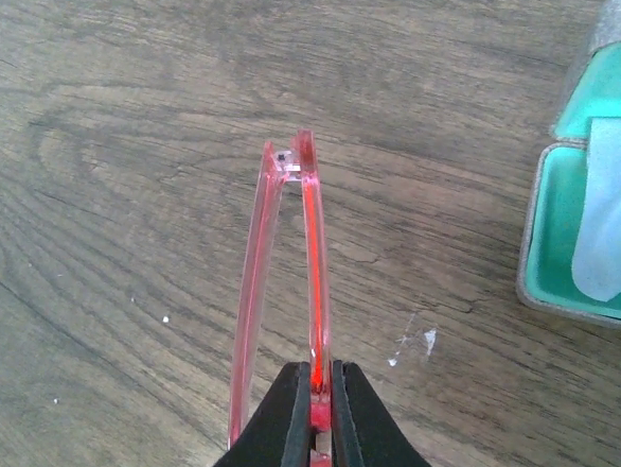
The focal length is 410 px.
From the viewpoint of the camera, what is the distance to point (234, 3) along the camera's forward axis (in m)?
0.267

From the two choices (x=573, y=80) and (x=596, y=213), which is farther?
(x=596, y=213)

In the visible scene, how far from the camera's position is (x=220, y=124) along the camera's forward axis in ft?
0.781

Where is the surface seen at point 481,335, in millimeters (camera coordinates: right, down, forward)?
(69, 41, 165)

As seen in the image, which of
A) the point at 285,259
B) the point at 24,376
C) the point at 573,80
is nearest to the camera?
the point at 573,80

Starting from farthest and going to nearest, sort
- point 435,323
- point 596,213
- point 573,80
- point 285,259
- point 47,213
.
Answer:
1. point 47,213
2. point 285,259
3. point 435,323
4. point 596,213
5. point 573,80

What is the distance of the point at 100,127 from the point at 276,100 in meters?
0.121

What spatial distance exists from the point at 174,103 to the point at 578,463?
10.40 inches

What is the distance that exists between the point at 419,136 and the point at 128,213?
16.5cm

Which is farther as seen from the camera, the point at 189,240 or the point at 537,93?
the point at 189,240

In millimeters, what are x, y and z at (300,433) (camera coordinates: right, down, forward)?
(-2, 33, 67)

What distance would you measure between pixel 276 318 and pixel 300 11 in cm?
18.2

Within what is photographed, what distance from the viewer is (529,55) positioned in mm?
197

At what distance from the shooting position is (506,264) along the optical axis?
171 millimetres

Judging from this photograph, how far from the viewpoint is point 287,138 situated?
222 millimetres

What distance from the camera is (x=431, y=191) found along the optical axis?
0.623ft

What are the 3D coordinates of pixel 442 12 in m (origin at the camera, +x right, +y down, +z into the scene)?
(0.070, -0.118, 0.219)

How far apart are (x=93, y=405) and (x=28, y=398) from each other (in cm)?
4.3

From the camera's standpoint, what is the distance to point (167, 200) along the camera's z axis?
0.232 meters

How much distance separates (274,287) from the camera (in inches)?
7.75

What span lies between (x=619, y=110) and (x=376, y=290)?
112 millimetres

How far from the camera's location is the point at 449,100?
0.202 m

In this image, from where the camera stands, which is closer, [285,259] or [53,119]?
[285,259]
